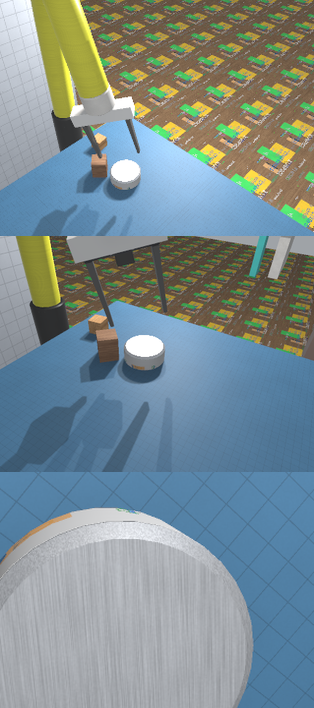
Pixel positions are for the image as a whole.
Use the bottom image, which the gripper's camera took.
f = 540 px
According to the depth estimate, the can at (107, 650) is 0.153 m from the camera.
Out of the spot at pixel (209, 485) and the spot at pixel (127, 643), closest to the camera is the spot at pixel (127, 643).
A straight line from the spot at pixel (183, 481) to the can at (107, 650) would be 0.064 m long.
